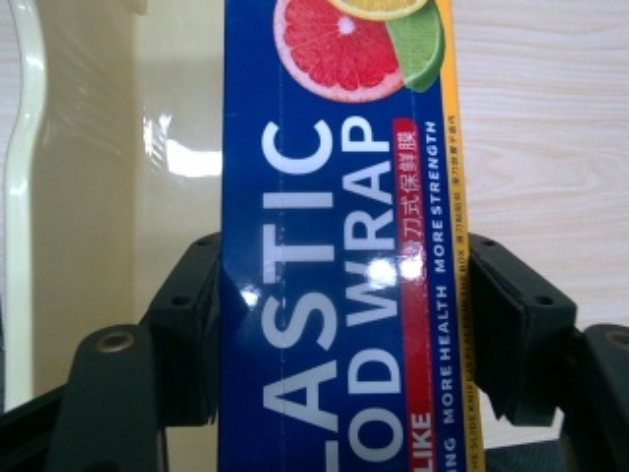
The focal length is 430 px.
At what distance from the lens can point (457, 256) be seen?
0.089m

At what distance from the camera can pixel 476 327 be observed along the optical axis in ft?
0.288

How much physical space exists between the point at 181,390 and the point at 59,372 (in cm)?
14.8

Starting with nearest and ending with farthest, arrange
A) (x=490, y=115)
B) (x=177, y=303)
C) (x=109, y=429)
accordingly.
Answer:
(x=109, y=429)
(x=177, y=303)
(x=490, y=115)

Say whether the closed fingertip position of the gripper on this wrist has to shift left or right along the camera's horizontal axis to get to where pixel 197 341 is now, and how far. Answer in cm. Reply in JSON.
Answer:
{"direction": "left", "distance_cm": 2.5}

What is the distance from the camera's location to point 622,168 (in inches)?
15.71

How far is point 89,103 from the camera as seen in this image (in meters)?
0.225

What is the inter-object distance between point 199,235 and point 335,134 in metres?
0.251

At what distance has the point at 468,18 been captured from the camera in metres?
0.360

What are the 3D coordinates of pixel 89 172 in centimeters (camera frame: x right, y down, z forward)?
(-12.2, -3.4, 22.5)

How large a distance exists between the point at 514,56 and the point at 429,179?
1.137 ft

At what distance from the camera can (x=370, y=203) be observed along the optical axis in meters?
0.089

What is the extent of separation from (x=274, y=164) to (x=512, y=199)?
13.40 inches

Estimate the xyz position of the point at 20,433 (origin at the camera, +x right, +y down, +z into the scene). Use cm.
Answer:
(-4.4, 2.9, 6.1)

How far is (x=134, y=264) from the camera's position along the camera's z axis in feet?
1.018

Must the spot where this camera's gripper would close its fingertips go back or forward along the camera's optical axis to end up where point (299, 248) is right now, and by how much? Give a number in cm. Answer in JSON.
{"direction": "back", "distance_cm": 2.8}

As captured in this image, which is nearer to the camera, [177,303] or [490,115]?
[177,303]

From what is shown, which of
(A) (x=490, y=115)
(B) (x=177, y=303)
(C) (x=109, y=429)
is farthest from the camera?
(A) (x=490, y=115)

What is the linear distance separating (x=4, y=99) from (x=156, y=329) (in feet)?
1.041

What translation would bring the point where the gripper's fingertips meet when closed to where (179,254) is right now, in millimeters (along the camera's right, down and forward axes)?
(-108, 7, 206)

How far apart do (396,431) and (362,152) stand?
5.6cm

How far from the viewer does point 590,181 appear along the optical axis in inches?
15.46

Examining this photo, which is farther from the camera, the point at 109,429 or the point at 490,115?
the point at 490,115

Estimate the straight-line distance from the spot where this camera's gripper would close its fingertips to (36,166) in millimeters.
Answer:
135

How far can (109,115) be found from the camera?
256 millimetres

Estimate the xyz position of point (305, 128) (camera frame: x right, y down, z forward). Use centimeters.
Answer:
(-0.2, -2.3, 9.0)
